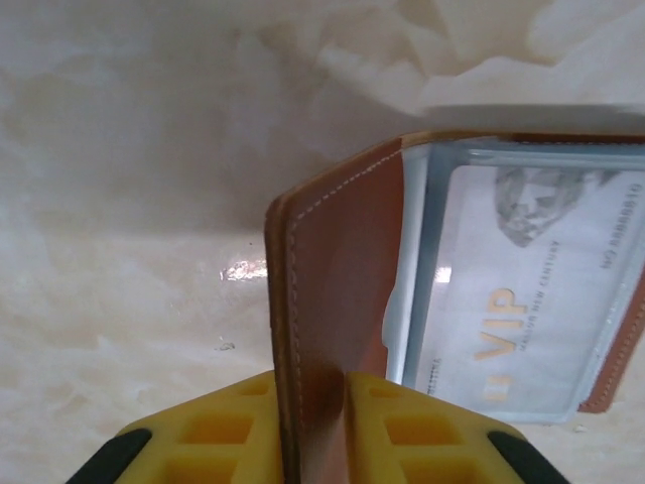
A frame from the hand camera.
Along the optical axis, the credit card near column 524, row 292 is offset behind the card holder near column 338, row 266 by 0.039 m.
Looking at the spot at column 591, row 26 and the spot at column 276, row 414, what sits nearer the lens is the spot at column 276, row 414.
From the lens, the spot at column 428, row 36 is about 0.103 m away.
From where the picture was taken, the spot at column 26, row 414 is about 0.156 m away.
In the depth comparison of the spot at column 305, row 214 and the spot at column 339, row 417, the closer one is the spot at column 305, row 214.
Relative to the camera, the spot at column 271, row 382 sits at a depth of 0.083 m.
